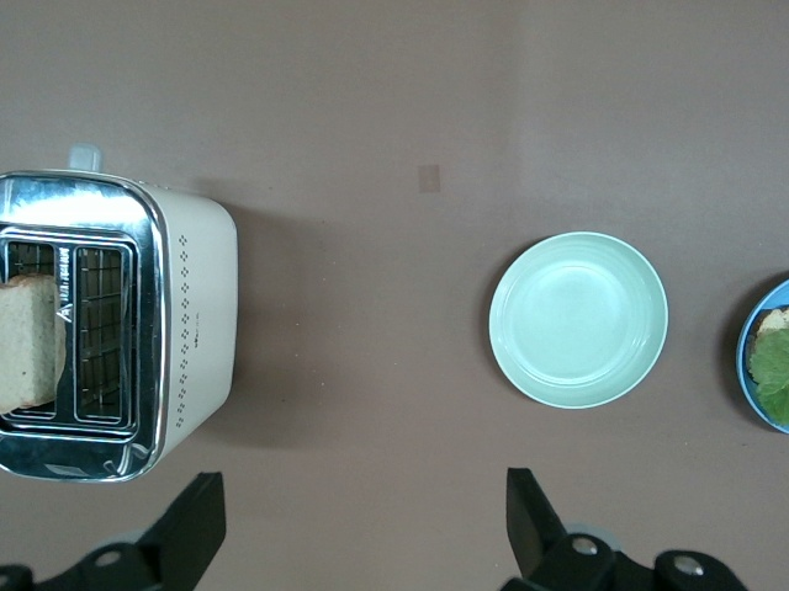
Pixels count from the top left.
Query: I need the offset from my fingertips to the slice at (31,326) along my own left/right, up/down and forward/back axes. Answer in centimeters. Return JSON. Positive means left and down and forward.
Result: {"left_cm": 27.3, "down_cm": -2.4, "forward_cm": 20.3}
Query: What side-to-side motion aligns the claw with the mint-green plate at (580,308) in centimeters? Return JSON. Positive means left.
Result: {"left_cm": -21.6}
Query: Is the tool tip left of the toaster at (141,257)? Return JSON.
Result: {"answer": false}
